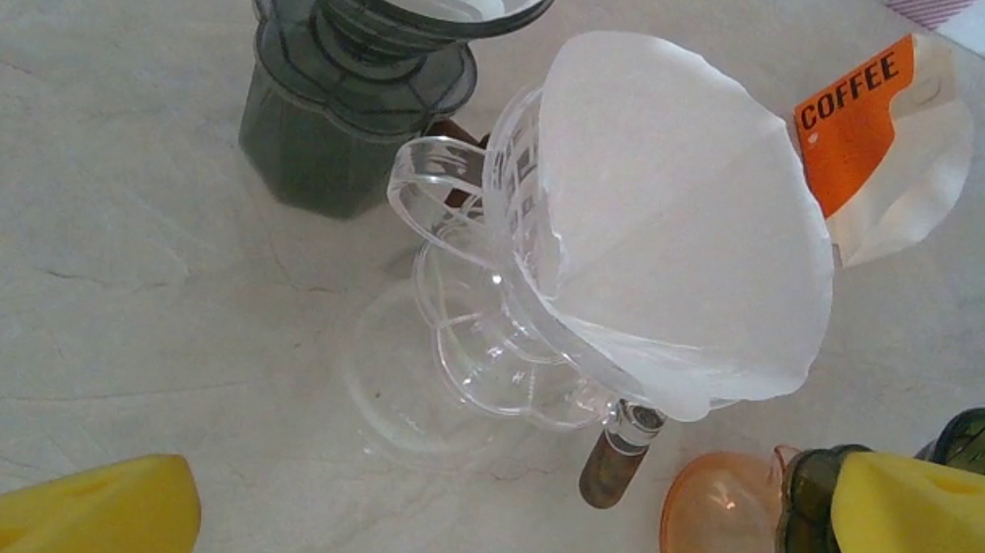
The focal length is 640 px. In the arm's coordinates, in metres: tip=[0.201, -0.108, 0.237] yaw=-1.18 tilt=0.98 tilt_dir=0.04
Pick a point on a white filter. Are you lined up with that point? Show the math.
White filter: at (682, 216)
Going straight down, the gripper lands at: (276, 529)
Error right in the image ≈ 0.075 m
Error up in the image ≈ 0.080 m
Image right, in the arm's axes = (cos(yaw), sin(yaw)) = (cos(-1.18), sin(-1.18)) = (0.381, -0.925)
Image up, in the arm's axes = (-sin(yaw), cos(yaw)) = (0.925, 0.381)
Move = error right × image right + error up × image up = 0.075 × (0.381, -0.925) + 0.080 × (0.925, 0.381) = (0.103, -0.039) m
New position = tip + move = (0.201, -0.108) + (0.103, -0.039) = (0.304, -0.147) m
Length of the move = √(0.103² + (-0.039)²) = 0.110 m
Lined up (within 0.02 m)? 0.110 ≥ 0.02, so no
